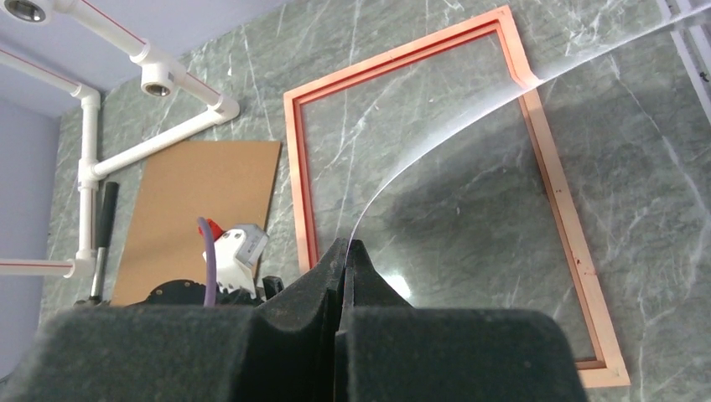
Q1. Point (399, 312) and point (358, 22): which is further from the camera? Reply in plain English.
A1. Out of point (399, 312) and point (358, 22), the one further from the camera is point (358, 22).

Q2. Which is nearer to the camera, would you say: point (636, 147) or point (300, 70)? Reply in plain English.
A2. Of point (636, 147) and point (300, 70), nearest the camera position is point (636, 147).

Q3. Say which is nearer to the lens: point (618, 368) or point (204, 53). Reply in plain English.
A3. Out of point (618, 368) and point (204, 53), closest to the camera is point (618, 368).

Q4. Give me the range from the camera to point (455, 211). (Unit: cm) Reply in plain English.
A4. Point (455, 211) sits 44.3 cm from the camera.

